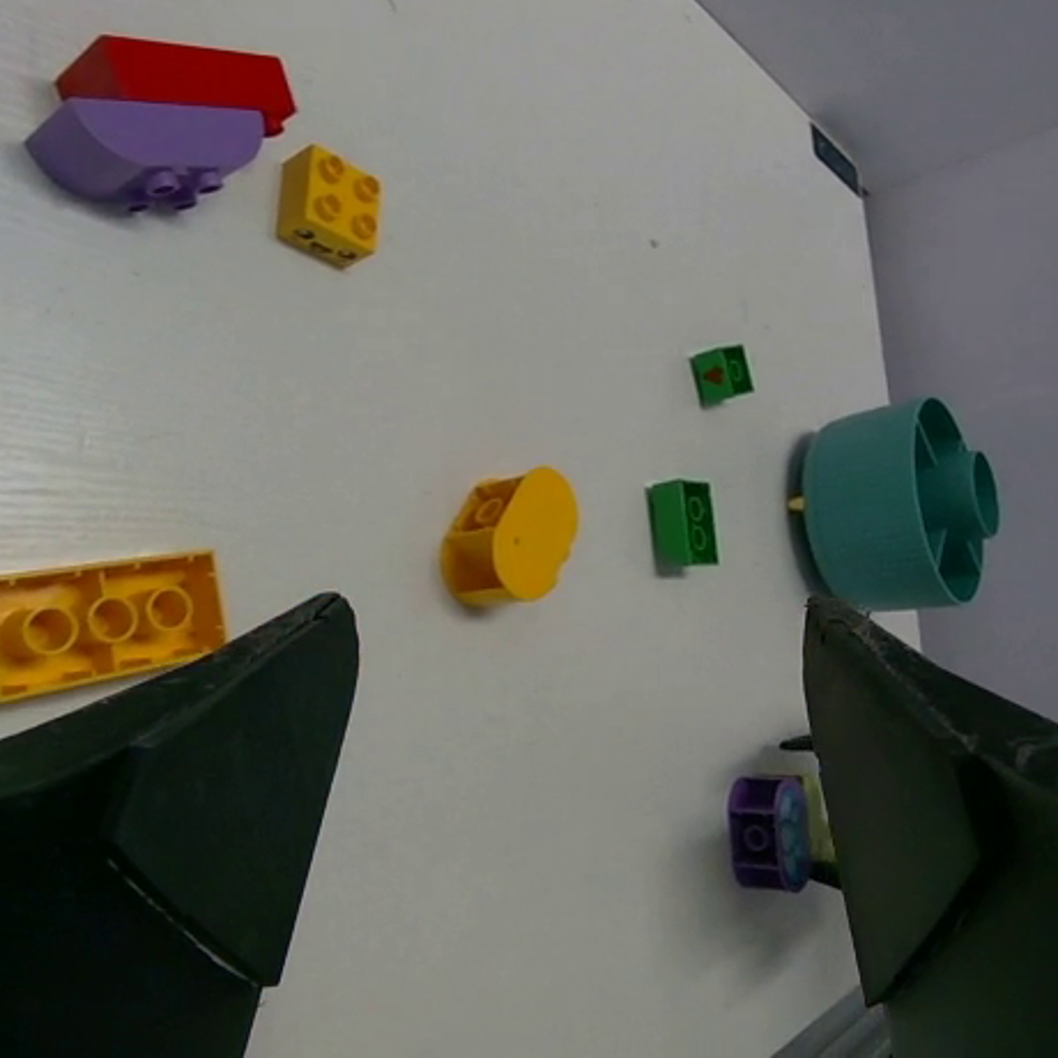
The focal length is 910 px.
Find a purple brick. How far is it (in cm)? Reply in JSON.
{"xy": [132, 155], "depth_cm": 26.1}
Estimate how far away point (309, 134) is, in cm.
35.3
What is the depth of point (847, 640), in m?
0.122
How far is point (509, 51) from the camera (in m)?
0.463
